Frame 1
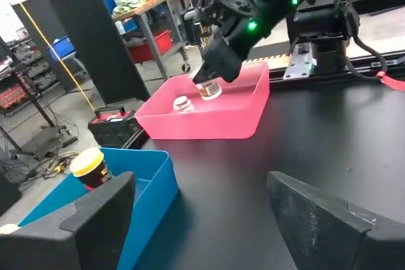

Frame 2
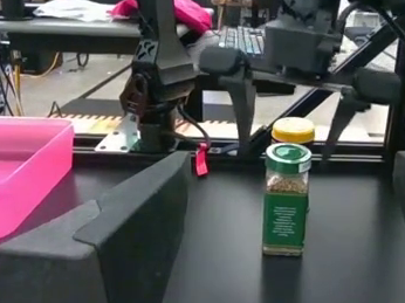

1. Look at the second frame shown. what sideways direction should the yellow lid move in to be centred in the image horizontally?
Left
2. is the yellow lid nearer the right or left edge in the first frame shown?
Left
